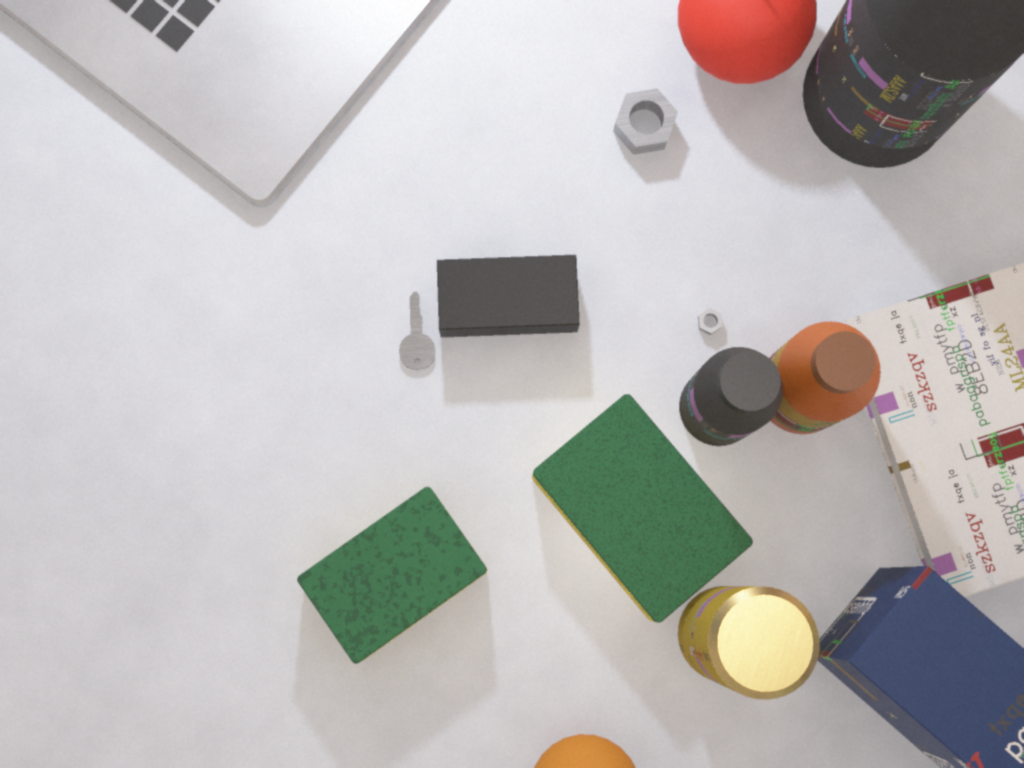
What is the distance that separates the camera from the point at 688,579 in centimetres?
81.2

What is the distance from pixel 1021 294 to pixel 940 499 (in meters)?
0.126

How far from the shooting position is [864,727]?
2.747ft

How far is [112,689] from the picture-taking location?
83.7cm

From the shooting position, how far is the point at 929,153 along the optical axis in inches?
34.67

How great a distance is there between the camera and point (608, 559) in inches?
32.00

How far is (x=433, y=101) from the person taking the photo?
2.896ft

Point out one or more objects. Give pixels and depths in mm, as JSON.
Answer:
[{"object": "bottle", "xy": [731, 396], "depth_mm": 747}, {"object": "key", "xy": [416, 340], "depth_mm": 861}]

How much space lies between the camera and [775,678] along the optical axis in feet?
2.325

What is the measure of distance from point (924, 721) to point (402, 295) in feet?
1.201

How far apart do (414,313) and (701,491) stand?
0.192 m

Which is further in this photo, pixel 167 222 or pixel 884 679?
pixel 167 222

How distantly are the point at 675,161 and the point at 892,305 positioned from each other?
15.0cm

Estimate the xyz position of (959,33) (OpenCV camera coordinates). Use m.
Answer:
(0.200, -0.156, 0.672)

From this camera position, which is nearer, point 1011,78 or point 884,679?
point 884,679

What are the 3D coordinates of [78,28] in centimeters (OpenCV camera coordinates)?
(-25.2, -20.7, 87.5)

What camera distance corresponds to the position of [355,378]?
861 millimetres
